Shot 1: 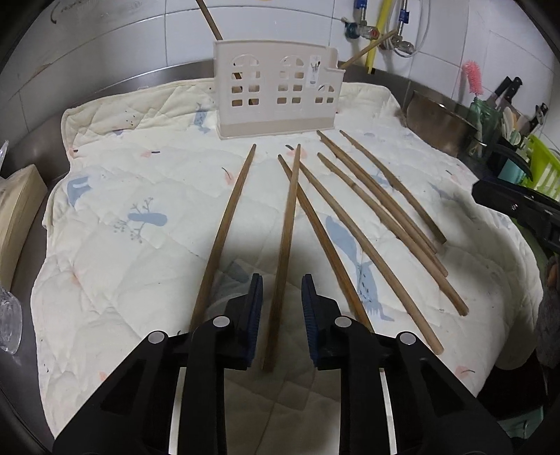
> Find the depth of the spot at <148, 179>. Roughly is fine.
21 cm
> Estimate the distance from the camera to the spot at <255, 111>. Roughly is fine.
26 cm
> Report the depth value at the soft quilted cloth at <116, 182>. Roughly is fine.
21 cm
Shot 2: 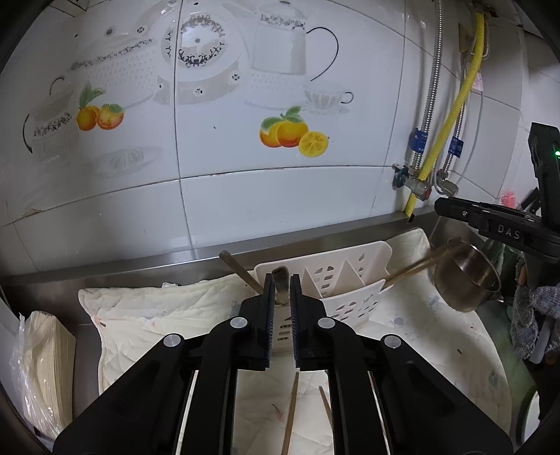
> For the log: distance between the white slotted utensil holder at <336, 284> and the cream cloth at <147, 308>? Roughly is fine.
29 cm
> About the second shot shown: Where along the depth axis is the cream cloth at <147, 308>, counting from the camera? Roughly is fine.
25 cm
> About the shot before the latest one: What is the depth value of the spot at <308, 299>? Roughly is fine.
10 cm
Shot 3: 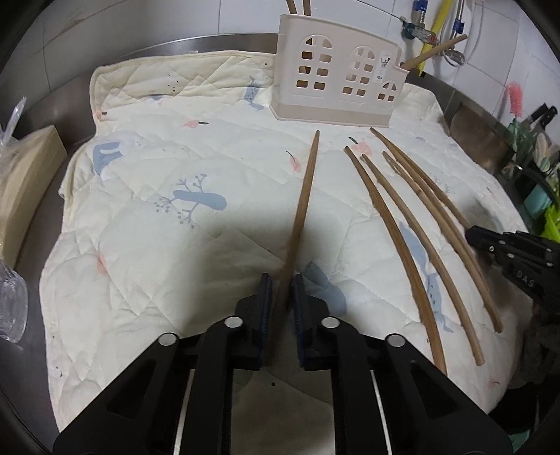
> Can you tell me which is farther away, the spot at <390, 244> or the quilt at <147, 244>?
the spot at <390, 244>
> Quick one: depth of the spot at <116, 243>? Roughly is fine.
13 cm
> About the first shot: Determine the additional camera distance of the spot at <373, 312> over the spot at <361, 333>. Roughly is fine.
6 cm
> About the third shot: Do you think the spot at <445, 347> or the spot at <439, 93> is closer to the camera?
the spot at <445, 347>
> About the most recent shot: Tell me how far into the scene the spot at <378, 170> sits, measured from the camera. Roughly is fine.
20 cm
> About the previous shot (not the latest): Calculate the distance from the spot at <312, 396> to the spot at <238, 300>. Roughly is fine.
19 cm
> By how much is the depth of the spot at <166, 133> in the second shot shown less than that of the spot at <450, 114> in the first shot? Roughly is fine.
8 cm
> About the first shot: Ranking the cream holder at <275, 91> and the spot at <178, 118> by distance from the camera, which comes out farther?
the spot at <178, 118>
